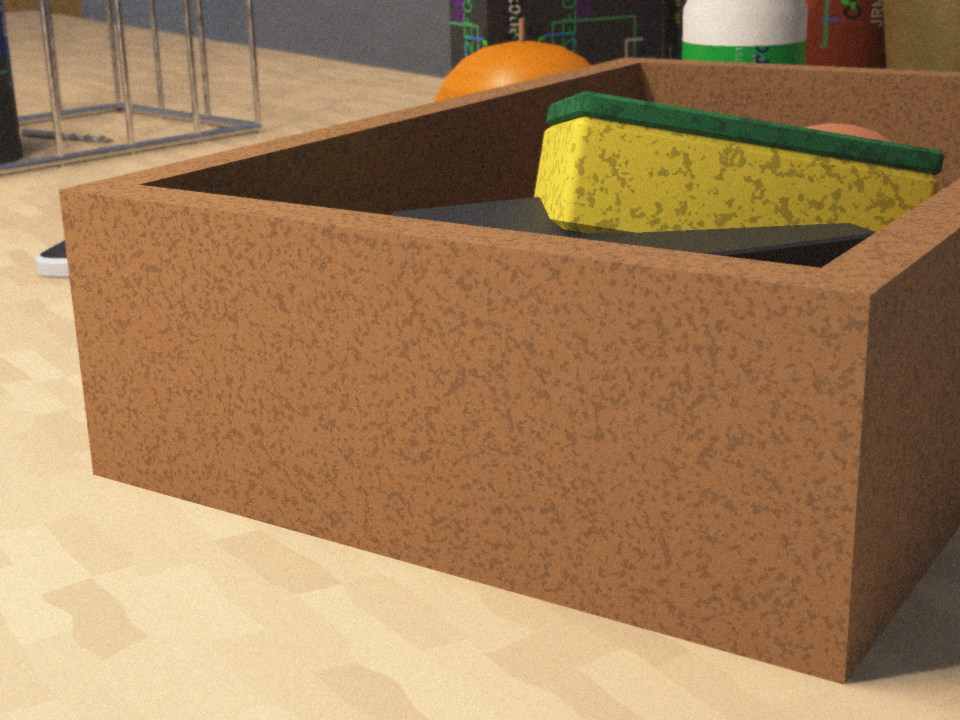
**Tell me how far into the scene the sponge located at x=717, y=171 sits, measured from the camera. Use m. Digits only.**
0.347

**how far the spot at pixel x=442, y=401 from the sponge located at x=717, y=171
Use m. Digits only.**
0.102

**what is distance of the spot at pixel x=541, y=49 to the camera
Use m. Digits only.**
0.610

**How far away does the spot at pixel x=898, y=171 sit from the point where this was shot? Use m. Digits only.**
0.352

